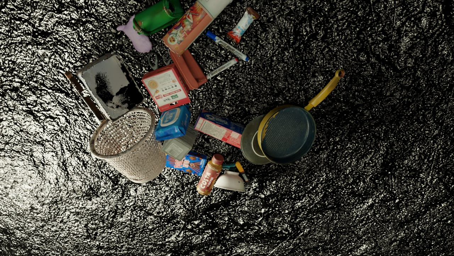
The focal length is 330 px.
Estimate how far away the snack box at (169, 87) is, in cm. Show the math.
Edge pixels: (156, 69), (177, 106)
True size ≈ 13.5 cm
Size in pixels = √((177 - 156)² + (106 - 69)²) = 43 px
Distance from the camera = focal length × true size / size in pixels = 330 × 13.5 / 43 = 103.6 cm
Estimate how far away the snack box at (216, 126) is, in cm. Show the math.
Edge pixels: (197, 118), (241, 137)
True size ≈ 16.1 cm
Size in pixels = √((241 - 197)² + (137 - 118)²) = 48 px
Distance from the camera = focal length × true size / size in pixels = 330 × 16.1 / 48 = 110.7 cm
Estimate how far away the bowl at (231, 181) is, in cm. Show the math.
Edge pixels: (214, 184), (245, 190)
True size ≈ 11.7 cm
Size in pixels = √((245 - 214)² + (190 - 184)²) = 32 px
Distance from the camera = focal length × true size / size in pixels = 330 × 11.7 / 32 = 120.7 cm
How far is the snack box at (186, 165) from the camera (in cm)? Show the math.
Edge pixels: (166, 155), (204, 166)
True size ≈ 14.8 cm
Size in pixels = √((204 - 166)² + (166 - 155)²) = 40 px
Distance from the camera = focal length × true size / size in pixels = 330 × 14.8 / 40 = 122.1 cm
